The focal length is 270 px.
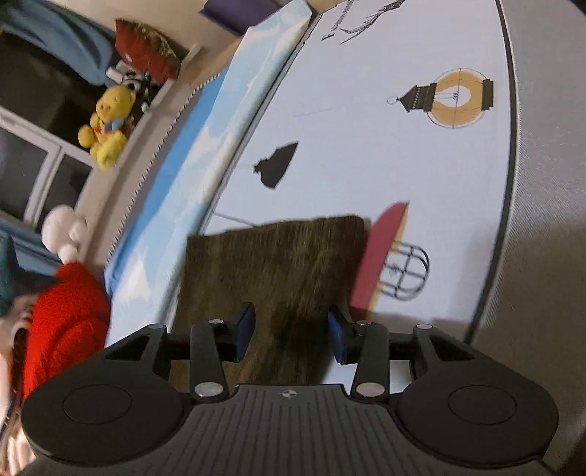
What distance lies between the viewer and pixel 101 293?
63.3 centimetres

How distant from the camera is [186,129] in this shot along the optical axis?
711mm

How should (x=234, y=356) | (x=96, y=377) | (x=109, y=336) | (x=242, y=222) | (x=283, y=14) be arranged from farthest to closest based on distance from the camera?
(x=109, y=336) > (x=283, y=14) > (x=242, y=222) > (x=234, y=356) > (x=96, y=377)

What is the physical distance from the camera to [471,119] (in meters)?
0.133

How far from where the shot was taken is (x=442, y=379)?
0.056 metres

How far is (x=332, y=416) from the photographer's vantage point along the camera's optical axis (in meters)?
0.049

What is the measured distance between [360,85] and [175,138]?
733 mm

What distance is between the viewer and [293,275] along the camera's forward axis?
0.162m

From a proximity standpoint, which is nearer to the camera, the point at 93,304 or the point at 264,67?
the point at 264,67

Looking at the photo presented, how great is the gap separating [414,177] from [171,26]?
1178 mm

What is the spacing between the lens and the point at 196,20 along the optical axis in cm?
75.4

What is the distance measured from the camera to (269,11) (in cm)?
71.4

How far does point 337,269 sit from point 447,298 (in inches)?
2.43

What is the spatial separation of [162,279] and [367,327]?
36.6cm

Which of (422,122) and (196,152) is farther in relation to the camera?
(196,152)

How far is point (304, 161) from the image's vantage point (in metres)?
0.240

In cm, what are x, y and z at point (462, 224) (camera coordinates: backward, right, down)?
(-12.3, 9.0, -1.1)

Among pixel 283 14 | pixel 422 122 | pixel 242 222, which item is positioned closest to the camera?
pixel 422 122

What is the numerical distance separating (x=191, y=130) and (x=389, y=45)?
1.894 feet

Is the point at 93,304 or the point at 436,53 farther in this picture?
the point at 93,304

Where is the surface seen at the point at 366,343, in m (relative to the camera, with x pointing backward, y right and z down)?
(-0.080, 0.024, 0.031)

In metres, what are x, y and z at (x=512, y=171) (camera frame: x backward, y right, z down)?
(-0.107, 0.119, -0.040)

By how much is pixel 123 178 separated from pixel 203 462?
111.1cm
